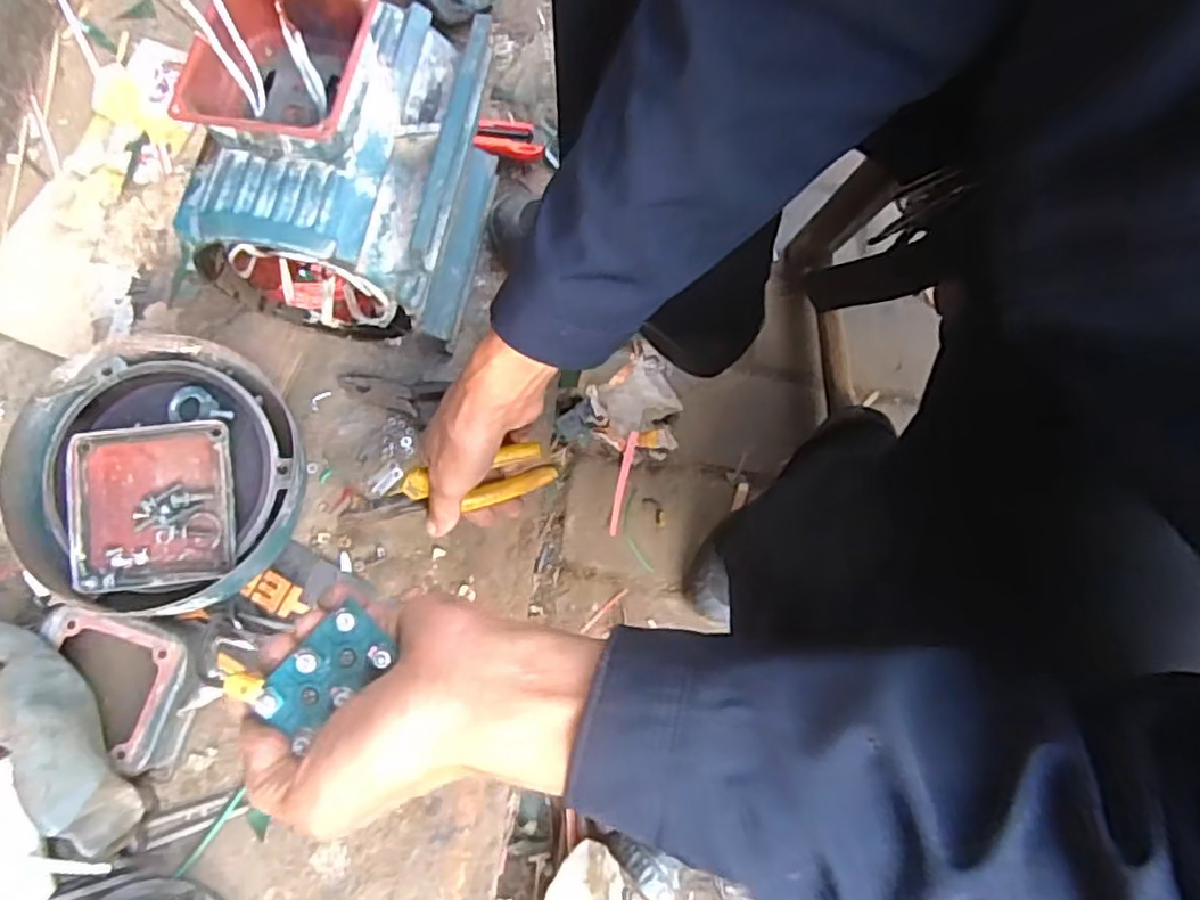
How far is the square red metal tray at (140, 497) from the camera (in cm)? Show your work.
Edges: (150, 425), (149, 592)
True size ≈ 11.6 cm
Size in pixels = √((150 − 149)² + (592 − 425)²) = 167 px
Focal length ≈ 730 px
Distance = focal length × true size ÷ size in pixels = 730 × 11.6 ÷ 167 = 50.7 cm
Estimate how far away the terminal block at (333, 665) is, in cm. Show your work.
Edges: (266, 726), (378, 621)
True size ≈ 6.5 cm
Size in pixels = √((378 − 266)² + (726 − 621)²) = 154 px
Distance = focal length × true size ÷ size in pixels = 730 × 6.5 ÷ 154 = 30.8 cm
